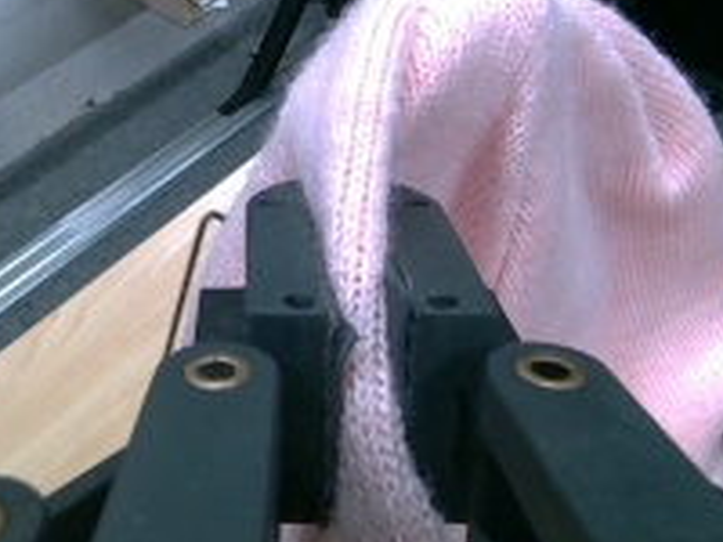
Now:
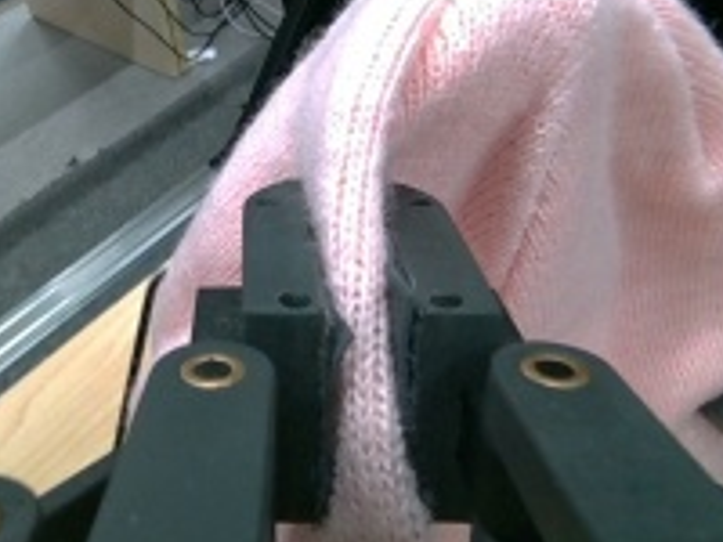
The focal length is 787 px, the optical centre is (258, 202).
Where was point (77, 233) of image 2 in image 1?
[94, 170]
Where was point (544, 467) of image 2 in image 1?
on the gripper
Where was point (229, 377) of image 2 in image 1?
on the gripper
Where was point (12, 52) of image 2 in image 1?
out of view
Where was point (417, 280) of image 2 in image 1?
on the gripper
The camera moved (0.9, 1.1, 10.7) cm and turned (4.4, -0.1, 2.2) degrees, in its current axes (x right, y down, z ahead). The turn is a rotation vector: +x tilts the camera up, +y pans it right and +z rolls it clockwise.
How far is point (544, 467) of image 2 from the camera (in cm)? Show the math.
In image 1: it moves with the camera, so can't triangulate
Estimated depth ≈ 6.1 cm
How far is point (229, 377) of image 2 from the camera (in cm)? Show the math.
In image 1: it moves with the camera, so can't triangulate
Estimated depth ≈ 7.2 cm
